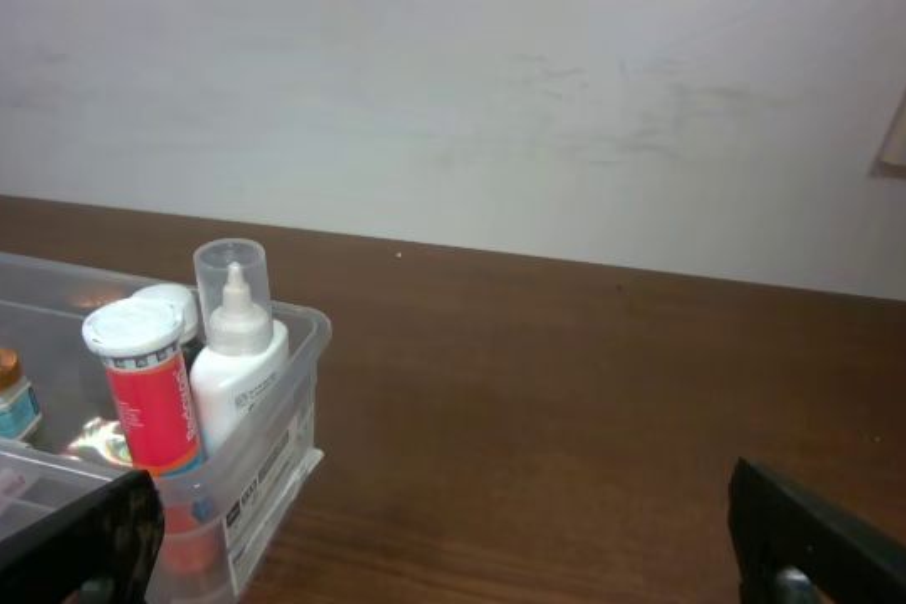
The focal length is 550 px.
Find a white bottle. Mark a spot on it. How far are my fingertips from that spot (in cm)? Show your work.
Where the fingertips would meet: pixel (421, 500), depth ~ 9.5 cm
White bottle: pixel (244, 358), depth ~ 25.5 cm
Forward = object depth - fingertip depth = 25.5 - 9.5 = 16.0 cm
Right of the fingertips ~ -8.4 cm
Down from the fingertips ~ -0.8 cm
Total distance = sqrt(forward**2 + right**2 + down**2) = sqrt(16.0**2 + (-8.4)**2 + (-0.8)**2) = 18.1 cm
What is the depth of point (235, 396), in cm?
24.7
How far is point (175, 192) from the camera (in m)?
0.663
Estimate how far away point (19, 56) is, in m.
0.613
